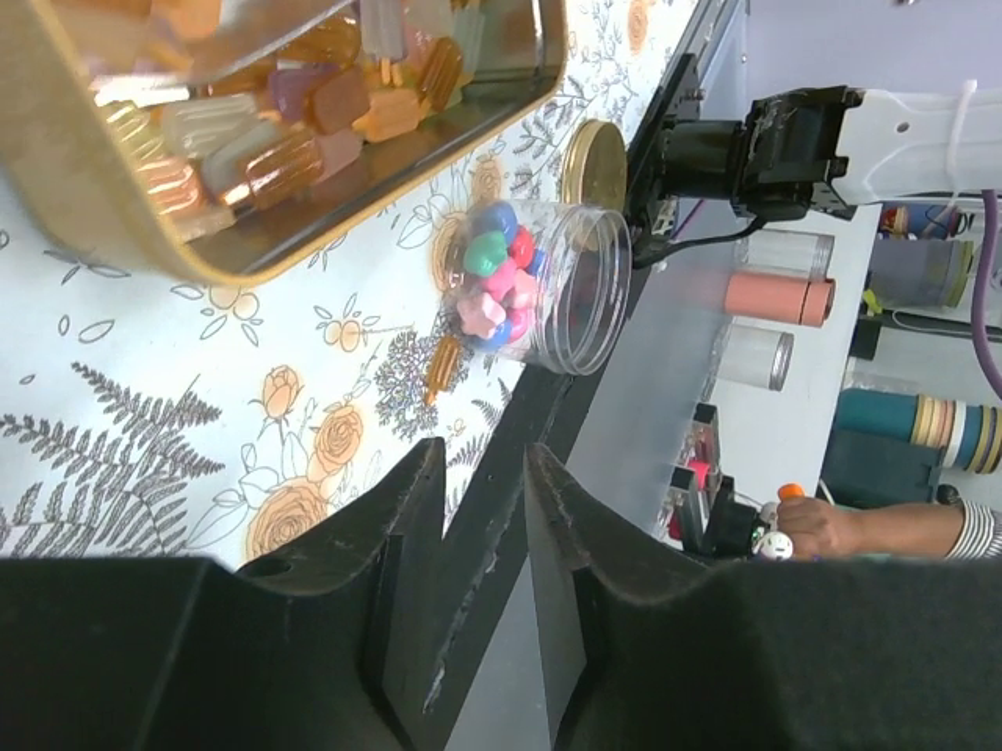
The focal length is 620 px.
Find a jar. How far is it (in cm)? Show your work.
Location: (537, 269)
Opposite edges: (526, 362), (546, 202)
Apparent size = √((546 − 526)² + (362 − 202)²) = 161 px
True size ≈ 7.7 cm
Distance from the camera = focal length × true size / apparent size = 620 × 7.7 / 161 = 29.7 cm
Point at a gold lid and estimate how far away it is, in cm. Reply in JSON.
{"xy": [592, 179], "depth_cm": 39.2}
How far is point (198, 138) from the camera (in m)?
0.16
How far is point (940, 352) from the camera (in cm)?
262.6
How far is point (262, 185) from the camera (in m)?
0.17
